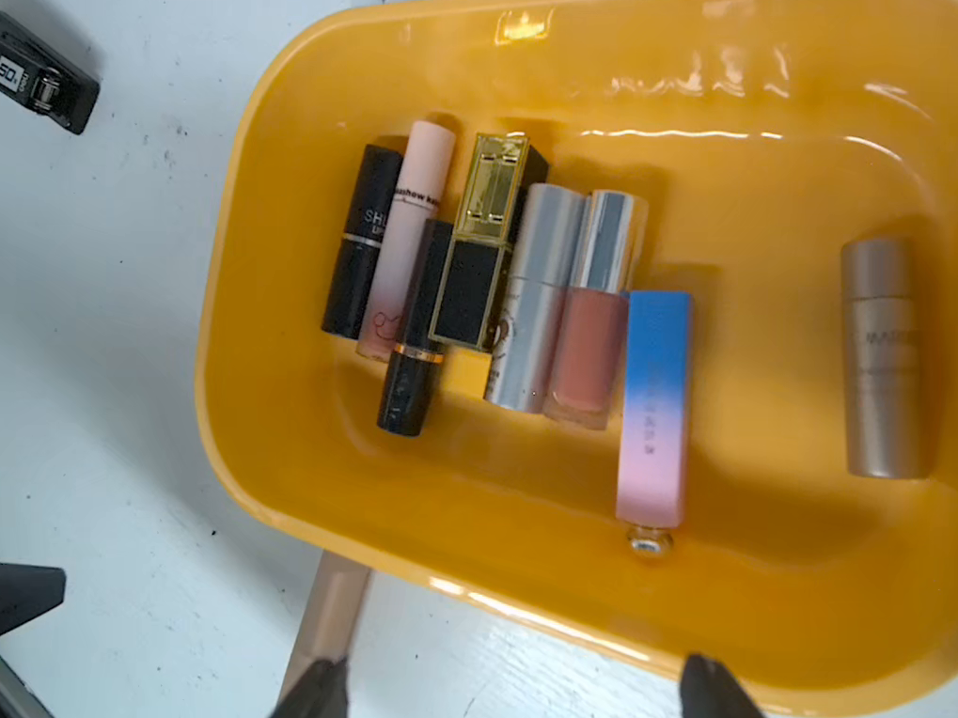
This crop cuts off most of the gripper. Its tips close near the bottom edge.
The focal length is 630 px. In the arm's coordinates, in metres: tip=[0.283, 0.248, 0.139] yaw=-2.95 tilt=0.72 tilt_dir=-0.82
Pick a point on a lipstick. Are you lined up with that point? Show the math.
Lipstick: at (350, 289)
Where the gripper would land if it went straight down: (664, 552)
Error right in the image ≈ -0.122 m
Error up in the image ≈ 0.088 m
Image right, in the arm's axes = (cos(yaw), sin(yaw)) = (cos(-2.95), sin(-2.95)) = (-0.982, -0.190)
Image up, in the arm's axes = (-sin(yaw), cos(yaw)) = (0.190, -0.982)
Move = error right · image right + error up · image up = -0.122 · (-0.982, -0.190) + 0.088 · (0.190, -0.982) = (0.137, -0.063) m
New position = tip + move = (0.283, 0.248) + (0.137, -0.063) = (0.420, 0.185) m
Distance to move = √(0.137² + (-0.063)²) = 0.151 m
Lined up (within 0.02 m)? 0.151 ≥ 0.02, so no
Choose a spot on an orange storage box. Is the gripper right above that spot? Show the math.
Orange storage box: at (820, 101)
Where the gripper would land if it went straight down: (664, 552)
Error right in the image ≈ 0.051 m
Error up in the image ≈ 0.131 m
Image right, in the arm's axes = (cos(yaw), sin(yaw)) = (cos(-2.95), sin(-2.95)) = (-0.982, -0.190)
Image up, in the arm's axes = (-sin(yaw), cos(yaw)) = (0.190, -0.982)
Move = error right · image right + error up · image up = 0.051 · (-0.982, -0.190) + 0.131 · (0.190, -0.982) = (-0.025, -0.138) m
New position = tip + move = (0.283, 0.248) + (-0.025, -0.138) = (0.258, 0.110) m
Distance to move = √((-0.025)² + (-0.138)²) = 0.140 m
Lined up (within 0.02 m)? 0.140 ≥ 0.02, so no
